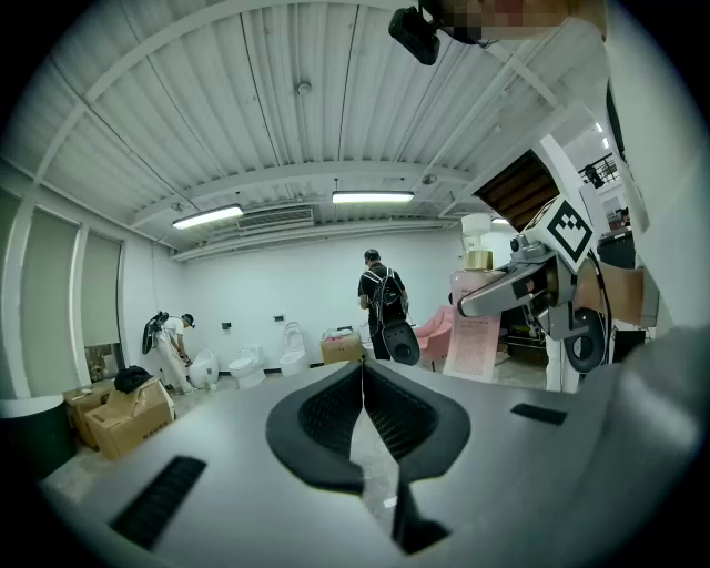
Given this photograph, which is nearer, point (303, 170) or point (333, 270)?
point (303, 170)

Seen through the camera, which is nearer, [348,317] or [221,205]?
[221,205]

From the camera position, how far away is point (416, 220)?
3189mm

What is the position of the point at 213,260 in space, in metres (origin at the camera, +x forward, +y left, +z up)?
(2.933, 3.073, 0.488)

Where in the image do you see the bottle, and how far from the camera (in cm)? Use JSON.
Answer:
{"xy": [479, 323], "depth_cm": 14.6}

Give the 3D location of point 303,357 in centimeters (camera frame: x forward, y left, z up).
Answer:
(259.8, 89.2, -126.4)

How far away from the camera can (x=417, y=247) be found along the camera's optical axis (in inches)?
143.68

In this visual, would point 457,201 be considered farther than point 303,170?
Yes

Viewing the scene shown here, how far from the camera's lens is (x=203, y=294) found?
2816 mm

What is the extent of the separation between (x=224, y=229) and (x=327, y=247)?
2.062m

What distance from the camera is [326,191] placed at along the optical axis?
2352 mm

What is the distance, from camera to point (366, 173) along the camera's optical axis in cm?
181.1

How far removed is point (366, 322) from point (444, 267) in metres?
2.248

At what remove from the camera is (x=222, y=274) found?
294.0 centimetres

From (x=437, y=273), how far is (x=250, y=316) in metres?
4.142

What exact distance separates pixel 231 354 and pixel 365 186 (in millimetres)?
3999

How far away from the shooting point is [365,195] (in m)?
2.040

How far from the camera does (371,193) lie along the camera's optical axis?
201.6 cm
